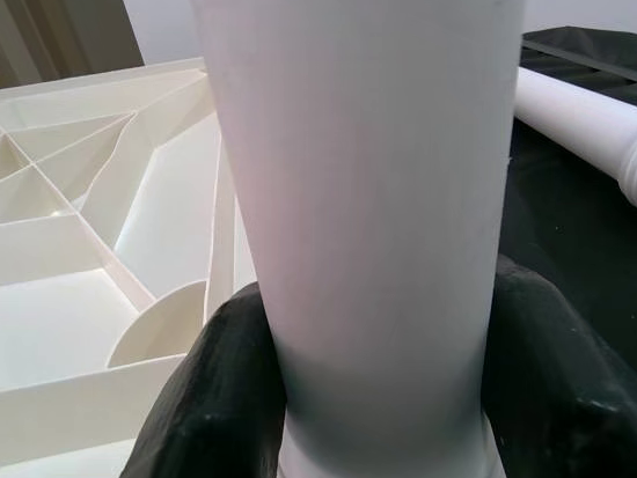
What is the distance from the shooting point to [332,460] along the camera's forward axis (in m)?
0.08

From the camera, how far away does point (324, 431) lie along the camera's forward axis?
2.90 inches

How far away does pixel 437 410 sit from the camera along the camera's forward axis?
0.223 ft

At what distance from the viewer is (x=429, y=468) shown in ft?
0.24

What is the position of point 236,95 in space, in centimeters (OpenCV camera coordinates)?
(-0.9, -1.7, 5.5)

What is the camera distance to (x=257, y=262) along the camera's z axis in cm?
6.6

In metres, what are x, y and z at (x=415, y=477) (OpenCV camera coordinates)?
(0.016, 0.039, 0.075)

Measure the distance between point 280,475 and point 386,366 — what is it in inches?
1.56

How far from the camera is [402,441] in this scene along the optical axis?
71 millimetres

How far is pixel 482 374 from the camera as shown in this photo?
0.243 feet

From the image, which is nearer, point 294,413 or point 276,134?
point 276,134

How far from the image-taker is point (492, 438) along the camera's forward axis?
0.08 meters

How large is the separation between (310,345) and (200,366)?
15mm

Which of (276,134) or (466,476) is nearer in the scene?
(276,134)

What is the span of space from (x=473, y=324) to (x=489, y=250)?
0.01m

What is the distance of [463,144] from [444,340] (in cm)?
2.6

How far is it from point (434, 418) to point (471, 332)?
0.049 ft

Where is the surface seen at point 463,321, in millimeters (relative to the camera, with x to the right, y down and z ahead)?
(20, 11, 62)

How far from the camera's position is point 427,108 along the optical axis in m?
0.05

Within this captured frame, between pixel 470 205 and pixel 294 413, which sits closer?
pixel 470 205
